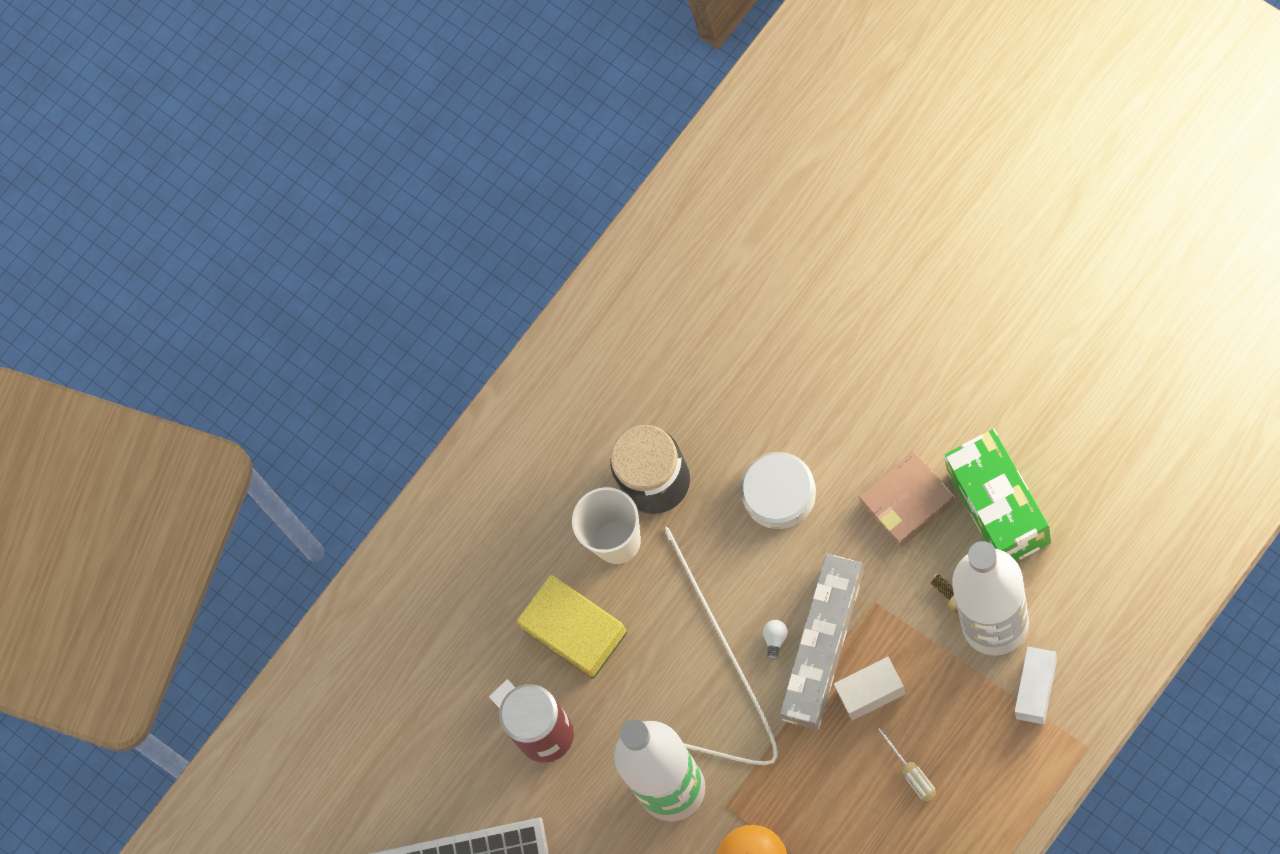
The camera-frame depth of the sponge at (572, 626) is 13.0 feet.
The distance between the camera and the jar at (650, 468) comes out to 12.9 feet.
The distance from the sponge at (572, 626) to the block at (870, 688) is 1.1 feet.
